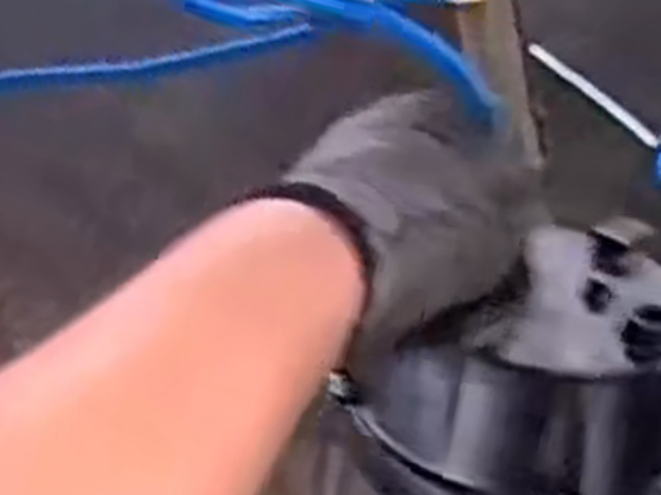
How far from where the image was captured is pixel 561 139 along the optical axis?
2.563ft

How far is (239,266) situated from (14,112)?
1.695ft

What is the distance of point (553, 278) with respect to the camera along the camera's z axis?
0.45 metres

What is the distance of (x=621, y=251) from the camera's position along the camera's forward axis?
1.552 feet

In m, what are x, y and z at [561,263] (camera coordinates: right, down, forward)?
(0.083, 0.006, 0.459)

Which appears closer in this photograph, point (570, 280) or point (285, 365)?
point (285, 365)

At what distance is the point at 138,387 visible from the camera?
0.29m

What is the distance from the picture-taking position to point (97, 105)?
0.83 meters

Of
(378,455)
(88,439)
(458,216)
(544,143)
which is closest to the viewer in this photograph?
(88,439)

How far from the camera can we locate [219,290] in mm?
326

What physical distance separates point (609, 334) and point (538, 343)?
2.6 cm

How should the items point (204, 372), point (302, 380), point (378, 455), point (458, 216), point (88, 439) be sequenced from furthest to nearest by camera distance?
point (378, 455), point (458, 216), point (302, 380), point (204, 372), point (88, 439)

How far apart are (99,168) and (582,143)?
308mm

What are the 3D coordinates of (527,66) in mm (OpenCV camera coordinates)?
(125, -114, 813)

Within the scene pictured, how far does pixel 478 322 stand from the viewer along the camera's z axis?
0.42m

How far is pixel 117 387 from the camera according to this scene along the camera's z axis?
0.933 feet

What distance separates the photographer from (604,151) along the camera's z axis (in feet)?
2.55

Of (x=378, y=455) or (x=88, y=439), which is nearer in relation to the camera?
(x=88, y=439)

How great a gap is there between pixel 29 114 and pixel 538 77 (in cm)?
32.3

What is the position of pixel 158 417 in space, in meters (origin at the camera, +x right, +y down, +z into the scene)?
(-0.039, 0.039, 0.292)

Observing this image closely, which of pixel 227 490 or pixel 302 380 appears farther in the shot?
pixel 302 380

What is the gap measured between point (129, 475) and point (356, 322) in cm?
10.6
